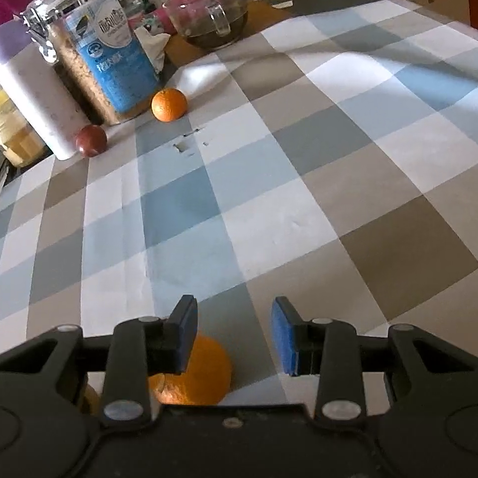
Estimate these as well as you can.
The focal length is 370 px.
(1) If both were the same real size, which would look bigger in the photo: the large orange @ <204, 384> or the white bottle @ <22, 72>?
Options: the white bottle | the large orange
Solution: the large orange
(2) Suppose the large orange @ <204, 384> is to be moved into the white bottle @ <22, 72>'s column of the photo. Is the needed shift toward the right?
Options: yes | no
Solution: no
(3) If the robot must leave behind whichever item appears nearer the top of the photo, which of the small orange @ <168, 106> or the large orange @ <204, 384> does it take?
Options: the small orange | the large orange
Solution: the large orange
(4) If the white bottle @ <22, 72> stays put and the large orange @ <204, 384> is nudged sideways toward it, is the large orange @ <204, 384> nudged left or right?
Options: right | left
Solution: left
(5) Suppose a depth sensor read the large orange @ <204, 384> as exactly as far away as the white bottle @ <22, 72>, and the reading for the white bottle @ <22, 72> was accurate. Was the reading for the large orange @ <204, 384> too low or too high?
Options: too high | too low
Solution: too high
